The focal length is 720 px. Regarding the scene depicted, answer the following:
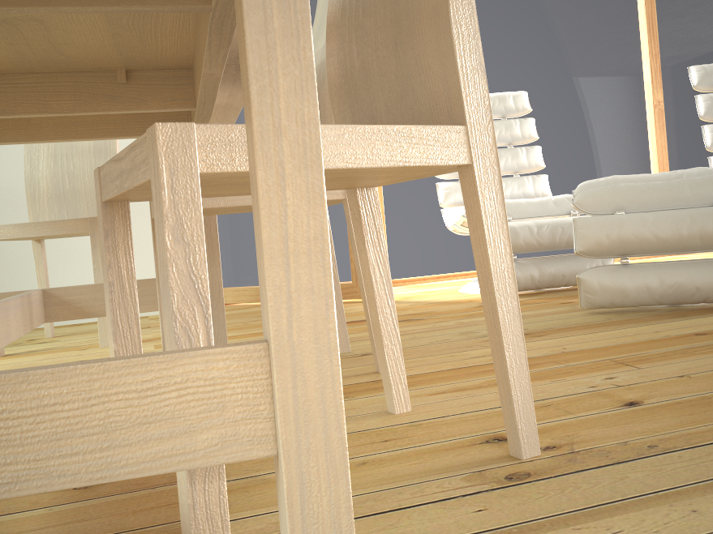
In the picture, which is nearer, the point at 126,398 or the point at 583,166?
the point at 126,398

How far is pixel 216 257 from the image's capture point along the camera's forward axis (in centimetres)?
202

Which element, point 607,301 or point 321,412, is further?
point 607,301

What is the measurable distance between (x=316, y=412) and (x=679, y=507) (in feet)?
1.43

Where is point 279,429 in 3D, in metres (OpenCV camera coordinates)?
(-0.06, 0.13, 0.57)

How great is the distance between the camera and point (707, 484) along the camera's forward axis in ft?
2.68

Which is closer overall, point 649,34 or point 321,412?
point 321,412

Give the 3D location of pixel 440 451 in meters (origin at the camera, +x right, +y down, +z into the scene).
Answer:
(0.12, 0.26, 1.01)

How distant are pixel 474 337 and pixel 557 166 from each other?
2534 millimetres

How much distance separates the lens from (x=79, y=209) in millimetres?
2764

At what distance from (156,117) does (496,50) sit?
104 inches

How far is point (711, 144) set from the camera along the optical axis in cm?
326

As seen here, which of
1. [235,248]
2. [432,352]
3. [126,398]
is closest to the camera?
[126,398]

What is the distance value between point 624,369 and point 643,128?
3386 mm

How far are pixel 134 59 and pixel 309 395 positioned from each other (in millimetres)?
1167

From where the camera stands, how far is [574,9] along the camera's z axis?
423 centimetres

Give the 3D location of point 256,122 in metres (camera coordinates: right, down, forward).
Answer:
(-0.08, -0.11, 0.56)

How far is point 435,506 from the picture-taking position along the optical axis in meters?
0.82

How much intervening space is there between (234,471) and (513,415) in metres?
0.39

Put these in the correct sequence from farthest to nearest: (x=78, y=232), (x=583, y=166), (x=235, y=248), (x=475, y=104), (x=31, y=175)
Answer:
(x=583, y=166) > (x=235, y=248) > (x=31, y=175) > (x=78, y=232) > (x=475, y=104)

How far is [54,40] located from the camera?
4.34 feet

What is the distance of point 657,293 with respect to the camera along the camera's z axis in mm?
2132

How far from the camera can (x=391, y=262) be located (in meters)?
3.93
